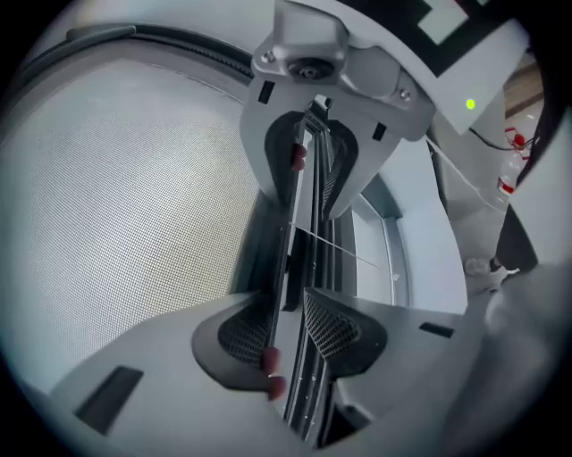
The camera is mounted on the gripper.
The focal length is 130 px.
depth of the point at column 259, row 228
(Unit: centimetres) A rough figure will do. 11 centimetres
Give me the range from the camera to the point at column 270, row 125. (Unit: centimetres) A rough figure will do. 7 centimetres
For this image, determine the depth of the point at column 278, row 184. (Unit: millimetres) 119 millimetres
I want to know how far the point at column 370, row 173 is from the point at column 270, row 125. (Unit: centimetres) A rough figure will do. 7 centimetres
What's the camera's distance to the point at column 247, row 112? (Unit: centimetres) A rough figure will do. 7 centimetres
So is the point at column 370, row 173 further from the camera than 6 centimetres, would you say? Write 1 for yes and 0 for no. 1
